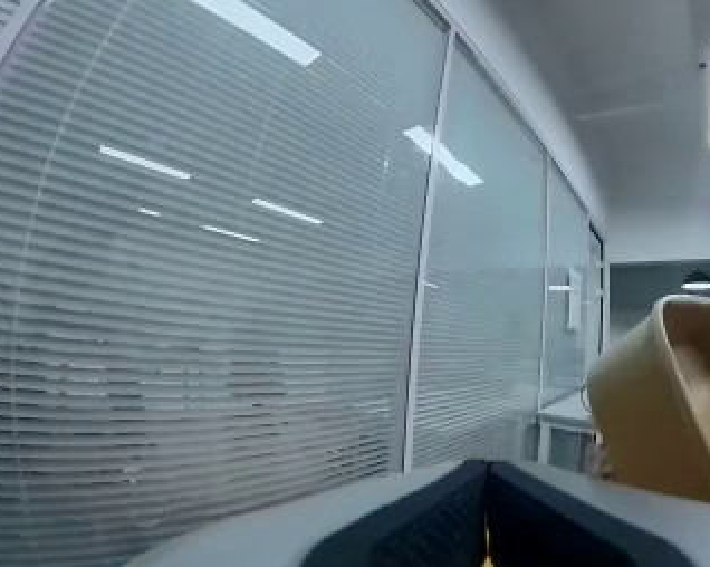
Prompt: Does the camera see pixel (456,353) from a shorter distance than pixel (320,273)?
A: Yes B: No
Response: B

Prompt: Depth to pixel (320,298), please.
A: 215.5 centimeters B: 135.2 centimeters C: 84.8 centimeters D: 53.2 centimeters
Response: C

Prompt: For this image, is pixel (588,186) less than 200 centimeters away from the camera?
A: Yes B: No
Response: B

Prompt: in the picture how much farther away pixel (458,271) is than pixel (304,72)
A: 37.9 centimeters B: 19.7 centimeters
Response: A

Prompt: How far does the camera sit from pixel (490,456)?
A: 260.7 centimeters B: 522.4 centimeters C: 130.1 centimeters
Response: C

